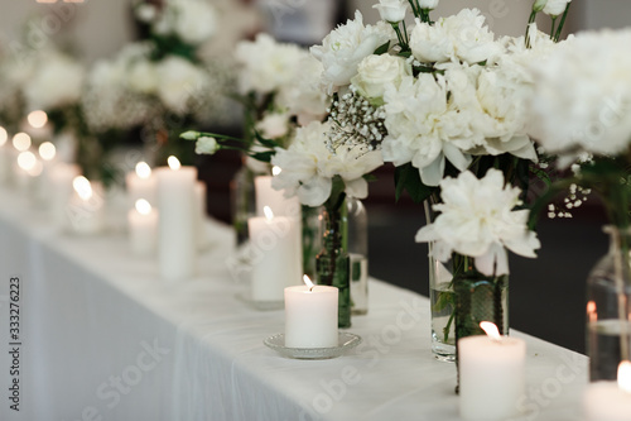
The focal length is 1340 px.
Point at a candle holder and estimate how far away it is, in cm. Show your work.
Position in the image: (313, 352)
Edge pixels: (265, 345), (360, 343)
Size in the image = √((360 - 265)² + (345 - 343)²) = 95 px
Physical size ≈ 11.7 cm
Depth = focal length · physical size / size in the image = 1340 · 11.7 / 95 = 165.0 cm
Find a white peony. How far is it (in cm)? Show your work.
Position in the image: (480, 223)
Edge pixels: (434, 205), (539, 247)
Size in the image = √((539 - 434)² + (247 - 205)²) = 113 px
Physical size ≈ 11.8 cm
Depth = focal length · physical size / size in the image = 1340 · 11.8 / 113 = 139.9 cm
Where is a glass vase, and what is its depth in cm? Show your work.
Position in the image: (462, 300)
Edge pixels: (434, 200), (454, 360)
Size in the image = √((454 - 434)² + (360 - 200)²) = 161 px
Physical size ≈ 18.3 cm
Depth = focal length · physical size / size in the image = 1340 · 18.3 / 161 = 152.3 cm
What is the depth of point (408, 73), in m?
1.54
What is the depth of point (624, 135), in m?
1.27
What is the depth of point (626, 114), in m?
1.26
